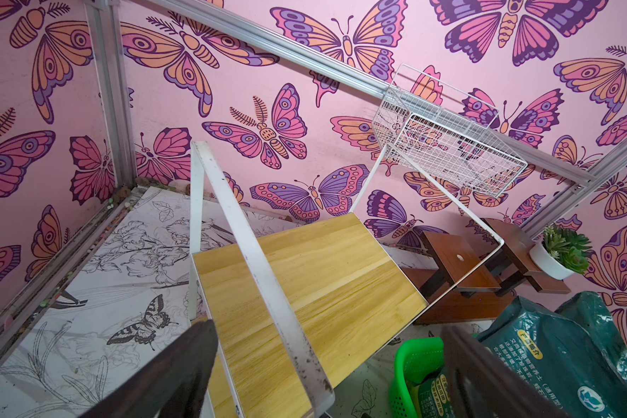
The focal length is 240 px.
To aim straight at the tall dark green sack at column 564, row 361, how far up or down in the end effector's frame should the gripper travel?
17.2 centimeters down.
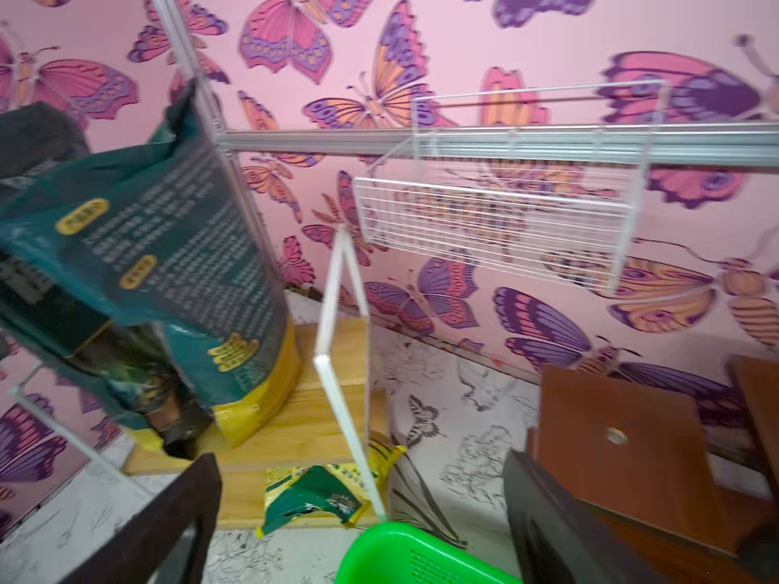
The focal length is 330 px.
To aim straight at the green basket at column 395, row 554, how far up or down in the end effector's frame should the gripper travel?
35.5 centimeters down.
